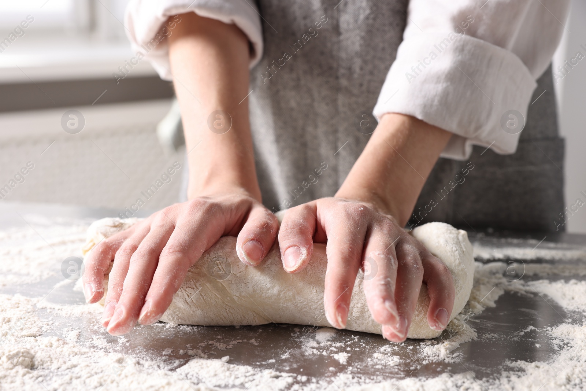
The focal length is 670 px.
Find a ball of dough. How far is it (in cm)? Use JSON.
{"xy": [295, 291], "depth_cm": 53.7}
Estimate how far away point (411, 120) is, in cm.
63.2
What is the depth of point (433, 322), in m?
0.493
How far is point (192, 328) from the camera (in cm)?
53.5
